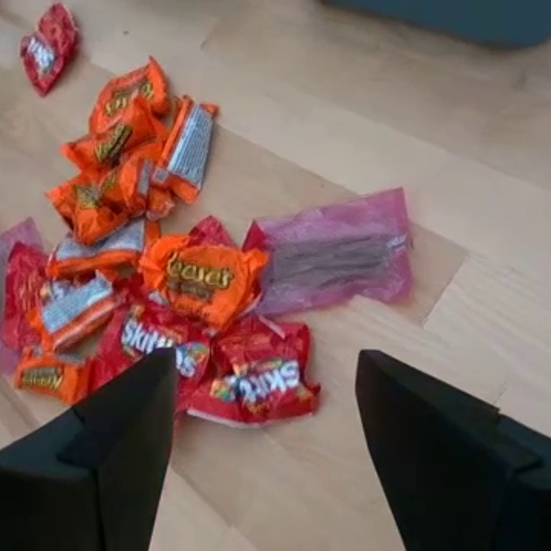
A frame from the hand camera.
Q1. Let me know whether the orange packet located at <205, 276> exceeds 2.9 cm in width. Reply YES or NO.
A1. YES

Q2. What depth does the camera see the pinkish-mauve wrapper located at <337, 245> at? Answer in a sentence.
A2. Relative to the camera, the pinkish-mauve wrapper located at <337, 245> sits at a depth of 27.9 cm.

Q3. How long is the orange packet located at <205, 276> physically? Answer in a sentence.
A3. At full length, the orange packet located at <205, 276> measures close to 7.2 cm.

